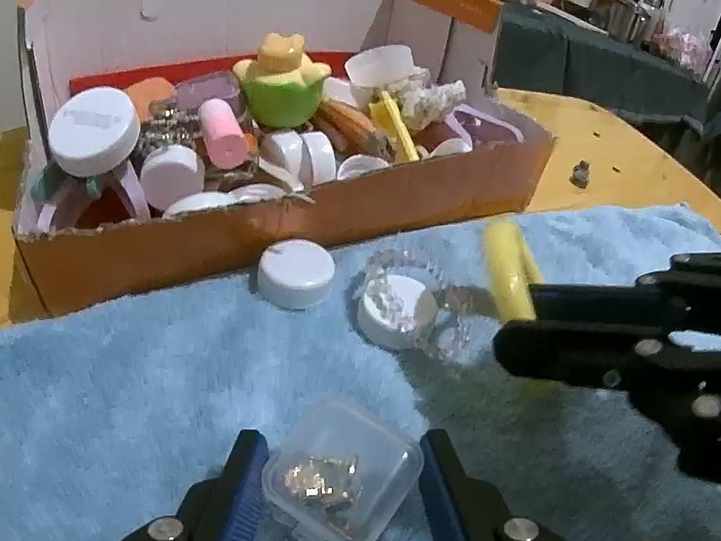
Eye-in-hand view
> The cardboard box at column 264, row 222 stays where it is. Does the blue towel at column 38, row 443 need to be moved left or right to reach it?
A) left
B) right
B
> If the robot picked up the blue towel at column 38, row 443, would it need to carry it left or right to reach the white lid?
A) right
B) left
A
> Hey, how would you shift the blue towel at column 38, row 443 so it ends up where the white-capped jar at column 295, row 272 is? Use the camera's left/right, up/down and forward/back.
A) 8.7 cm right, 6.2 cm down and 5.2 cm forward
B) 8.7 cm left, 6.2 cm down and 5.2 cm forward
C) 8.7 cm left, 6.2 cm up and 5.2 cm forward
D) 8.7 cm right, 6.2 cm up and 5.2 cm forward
D
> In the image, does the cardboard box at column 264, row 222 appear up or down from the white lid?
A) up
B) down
A
